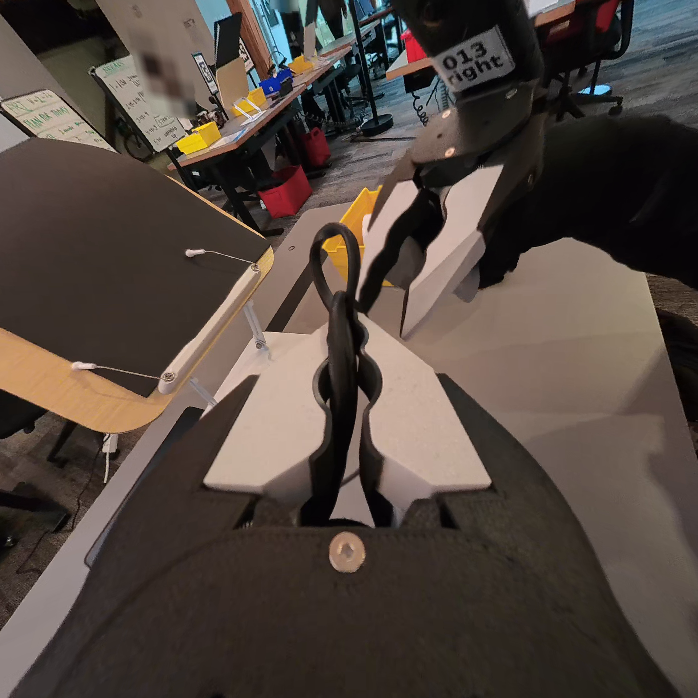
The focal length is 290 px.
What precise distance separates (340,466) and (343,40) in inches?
202.23

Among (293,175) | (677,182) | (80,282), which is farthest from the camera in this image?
(293,175)

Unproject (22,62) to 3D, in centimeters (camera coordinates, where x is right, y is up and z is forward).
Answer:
(-533.9, 469.0, 479.2)

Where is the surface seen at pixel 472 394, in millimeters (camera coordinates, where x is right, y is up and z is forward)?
(163, -60, 387)

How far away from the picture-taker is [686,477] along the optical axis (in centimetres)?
27.1

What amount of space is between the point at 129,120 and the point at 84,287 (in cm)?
153.3

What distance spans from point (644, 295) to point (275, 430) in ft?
1.73

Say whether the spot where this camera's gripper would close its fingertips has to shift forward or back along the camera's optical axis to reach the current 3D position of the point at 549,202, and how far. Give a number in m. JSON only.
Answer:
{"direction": "forward", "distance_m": 0.057}

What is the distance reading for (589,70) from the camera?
2399 mm

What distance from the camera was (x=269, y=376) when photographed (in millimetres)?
94

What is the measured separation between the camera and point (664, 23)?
101.91 inches

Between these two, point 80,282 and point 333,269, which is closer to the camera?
point 80,282

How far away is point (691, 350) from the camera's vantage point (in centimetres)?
52.6

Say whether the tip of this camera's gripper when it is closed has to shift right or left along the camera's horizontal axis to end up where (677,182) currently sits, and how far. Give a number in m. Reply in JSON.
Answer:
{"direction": "right", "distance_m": 0.219}

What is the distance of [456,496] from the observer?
2.42 inches

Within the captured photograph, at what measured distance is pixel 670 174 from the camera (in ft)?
0.64

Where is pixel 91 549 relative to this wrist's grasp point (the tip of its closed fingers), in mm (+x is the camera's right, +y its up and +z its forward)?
(-384, -314, 285)

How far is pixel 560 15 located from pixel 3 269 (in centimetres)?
186.6

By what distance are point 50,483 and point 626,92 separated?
14.514 feet

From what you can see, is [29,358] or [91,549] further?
[91,549]

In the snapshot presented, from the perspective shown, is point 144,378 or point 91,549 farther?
point 91,549

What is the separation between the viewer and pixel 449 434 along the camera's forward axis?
75 millimetres

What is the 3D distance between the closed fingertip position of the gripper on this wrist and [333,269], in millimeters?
551

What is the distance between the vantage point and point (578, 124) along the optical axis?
0.661 feet

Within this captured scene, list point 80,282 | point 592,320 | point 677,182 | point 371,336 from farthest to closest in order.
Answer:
point 592,320, point 80,282, point 677,182, point 371,336

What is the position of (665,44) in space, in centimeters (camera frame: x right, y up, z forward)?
(251.5, 241.7, 232.8)

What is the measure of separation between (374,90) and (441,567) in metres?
6.12
